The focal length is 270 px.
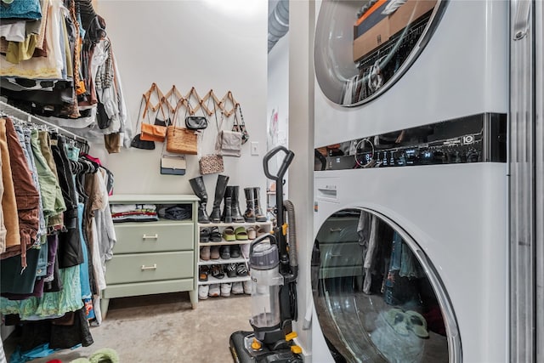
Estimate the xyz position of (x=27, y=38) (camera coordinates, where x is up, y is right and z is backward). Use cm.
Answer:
(50, -86, -95)

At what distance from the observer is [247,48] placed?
273 centimetres

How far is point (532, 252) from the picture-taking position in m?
0.40

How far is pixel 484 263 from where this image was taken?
0.43 m

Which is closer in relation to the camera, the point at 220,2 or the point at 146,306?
the point at 146,306

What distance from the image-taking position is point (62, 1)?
1171mm

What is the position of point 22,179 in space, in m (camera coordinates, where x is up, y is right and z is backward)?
(0.01, -0.78, -0.85)

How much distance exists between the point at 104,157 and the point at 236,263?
4.77 ft

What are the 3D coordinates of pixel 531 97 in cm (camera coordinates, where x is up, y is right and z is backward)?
(12, 38, -40)

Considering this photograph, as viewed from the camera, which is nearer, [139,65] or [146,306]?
[146,306]

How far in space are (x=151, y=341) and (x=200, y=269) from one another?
78 centimetres

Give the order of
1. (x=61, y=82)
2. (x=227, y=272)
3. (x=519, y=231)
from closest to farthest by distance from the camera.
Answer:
1. (x=519, y=231)
2. (x=61, y=82)
3. (x=227, y=272)

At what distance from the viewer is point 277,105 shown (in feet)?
14.9

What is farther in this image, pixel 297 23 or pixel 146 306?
pixel 146 306

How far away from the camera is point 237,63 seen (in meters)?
2.70

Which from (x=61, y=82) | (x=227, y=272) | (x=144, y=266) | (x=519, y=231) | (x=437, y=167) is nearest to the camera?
(x=519, y=231)

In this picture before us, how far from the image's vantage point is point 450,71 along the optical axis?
472mm

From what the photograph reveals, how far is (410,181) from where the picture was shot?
552 millimetres

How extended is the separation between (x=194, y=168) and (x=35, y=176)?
5.38ft

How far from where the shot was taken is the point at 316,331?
37.0 inches

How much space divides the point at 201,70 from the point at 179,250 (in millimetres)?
1684

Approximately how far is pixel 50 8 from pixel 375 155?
1.32m

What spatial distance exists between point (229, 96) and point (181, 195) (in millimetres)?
1081
